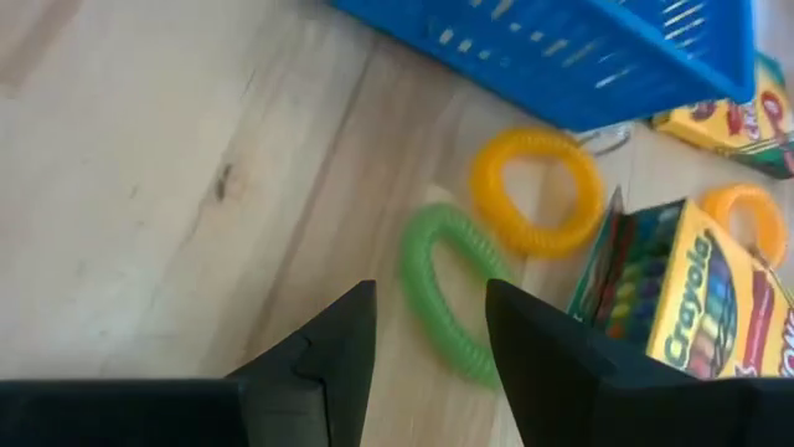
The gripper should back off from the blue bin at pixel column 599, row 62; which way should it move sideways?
Left

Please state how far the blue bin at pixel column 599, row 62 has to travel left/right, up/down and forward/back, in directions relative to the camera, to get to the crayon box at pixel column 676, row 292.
30 mm right, 73 mm down, 8 mm forward

